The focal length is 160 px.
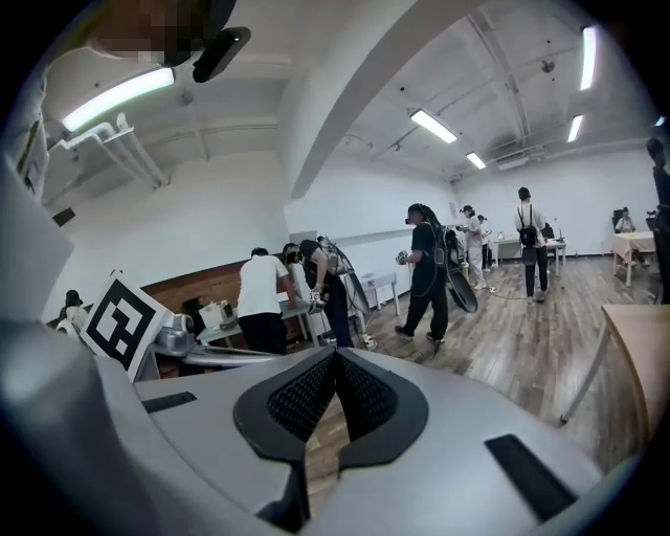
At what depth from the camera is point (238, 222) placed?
6.125 ft

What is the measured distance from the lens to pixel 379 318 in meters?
2.737

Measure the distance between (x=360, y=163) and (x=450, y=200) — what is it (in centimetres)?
404.7

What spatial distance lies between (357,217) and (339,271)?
1.716 m

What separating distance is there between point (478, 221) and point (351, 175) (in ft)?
9.575

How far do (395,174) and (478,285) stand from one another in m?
3.204

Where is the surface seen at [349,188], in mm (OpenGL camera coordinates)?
(233, 1480, -2731)

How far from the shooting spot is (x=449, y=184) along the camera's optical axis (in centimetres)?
473.3

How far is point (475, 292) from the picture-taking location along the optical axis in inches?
102.55

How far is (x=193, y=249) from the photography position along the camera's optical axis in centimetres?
160.3

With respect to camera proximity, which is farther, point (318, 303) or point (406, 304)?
point (406, 304)

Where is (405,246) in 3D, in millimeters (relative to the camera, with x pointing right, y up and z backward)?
(1632, 526, -3530)

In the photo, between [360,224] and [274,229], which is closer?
[274,229]

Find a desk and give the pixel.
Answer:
[236, 330]

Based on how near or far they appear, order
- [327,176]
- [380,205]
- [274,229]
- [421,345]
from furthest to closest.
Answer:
[380,205]
[327,176]
[274,229]
[421,345]

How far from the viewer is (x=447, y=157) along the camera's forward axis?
3.262 m

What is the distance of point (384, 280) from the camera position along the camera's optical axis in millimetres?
2469

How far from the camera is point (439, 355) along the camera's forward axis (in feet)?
4.518
